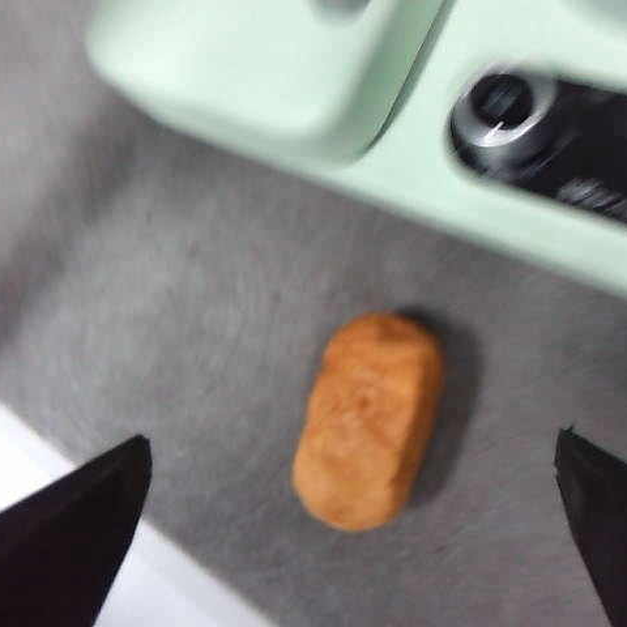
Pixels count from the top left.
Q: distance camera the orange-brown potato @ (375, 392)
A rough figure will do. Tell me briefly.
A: 236 mm.
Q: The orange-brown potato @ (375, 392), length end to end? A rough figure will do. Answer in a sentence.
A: It's 91 mm long.
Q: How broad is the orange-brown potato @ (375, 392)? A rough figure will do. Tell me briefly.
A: Maybe 52 mm.
